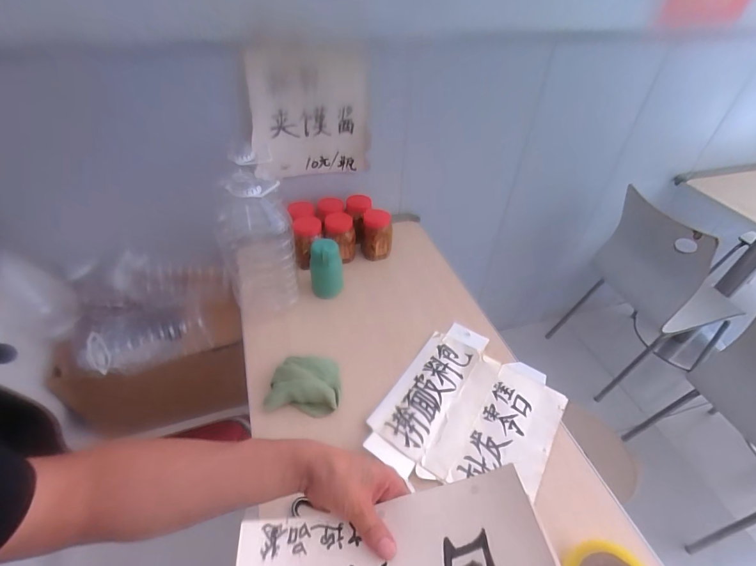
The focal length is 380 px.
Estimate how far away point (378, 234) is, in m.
0.985
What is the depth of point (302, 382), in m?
0.702
